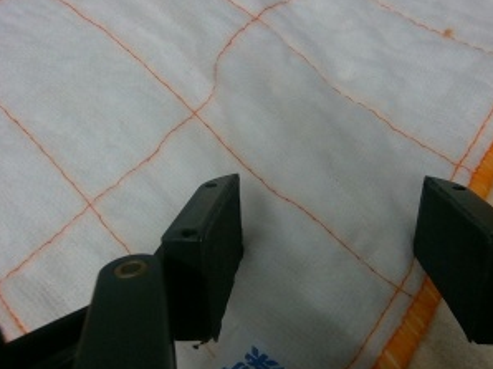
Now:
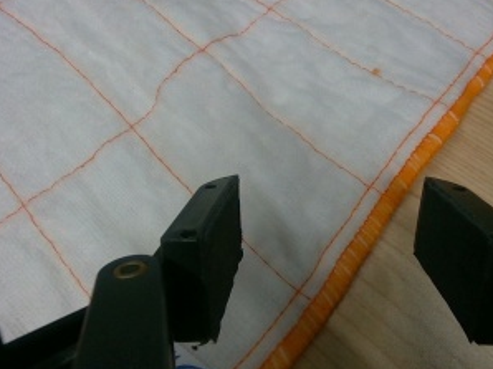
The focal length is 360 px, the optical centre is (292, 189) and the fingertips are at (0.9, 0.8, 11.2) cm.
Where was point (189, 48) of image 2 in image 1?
[241, 17]
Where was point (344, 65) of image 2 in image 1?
[411, 28]
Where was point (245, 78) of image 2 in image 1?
[306, 50]
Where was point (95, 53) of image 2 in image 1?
[143, 29]
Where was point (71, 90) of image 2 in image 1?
[125, 73]
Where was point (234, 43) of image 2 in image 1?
[286, 11]
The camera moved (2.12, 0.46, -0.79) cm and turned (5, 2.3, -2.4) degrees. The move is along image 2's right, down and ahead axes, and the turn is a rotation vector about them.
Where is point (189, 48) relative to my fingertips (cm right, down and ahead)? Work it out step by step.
In image 1: (241, 17)
Lens distortion: small
With the camera's turn undone = (241, 17) rotated by (-5, -2.3, 2.4) degrees = (235, 51)
Shift in x = 235 − 189 = 46 px
Pixels from centre = 235 − 292 = -57 px
Depth = (focal length × move right − pixels from centre × move ahead) / shift = (360 × 2.12 − (-57) × (-0.79)) / 46 = (763.2 − 45.03) / 46 = 718.17 / 46 = 15.6 cm
Right of the camera = (x − centre x) × depth / focal length = (189 − 292) × 15.6 / 360 = -4.5 cm
Down from the camera = (y − centre y) × depth / focal length = (48 − 189) × 15.6 / 360 = -6.1 cm
Offset = (right, down, depth) − fingertips = (-4.5, -6.1, 15.6) − (0.9, 0.8, 11.2) = (-5.4, -6.9, 4.4) cm
Between the fingers? no
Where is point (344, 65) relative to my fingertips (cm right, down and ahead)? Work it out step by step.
In image 1: (411, 28)
Lens distortion: small
With the camera's turn undone = (411, 28) rotated by (-5, -2.3, 2.4) degrees = (397, 71)
Shift in x = 397 − 344 = 53 px
Pixels from centre = 397 − 292 = 105 px
Depth = (focal length × move right − pixels from centre × move ahead) / shift = (360 × 2.12 − 105 × (-0.79)) / 53 = (763.2 − (-82.95)) / 53 = 846.15 / 53 = 16.0 cm
Right of the camera = (x − centre x) × depth / focal length = (344 − 292) × 16.0 / 360 = 2.3 cm
Down from the camera = (y − centre y) × depth / focal length = (65 − 189) × 16.0 / 360 = -5.5 cm
Offset = (right, down, depth) − fingertips = (2.3, -5.5, 16.0) − (0.9, 0.8, 11.2) = (1.4, -6.3, 4.8) cm
Between the fingers? no
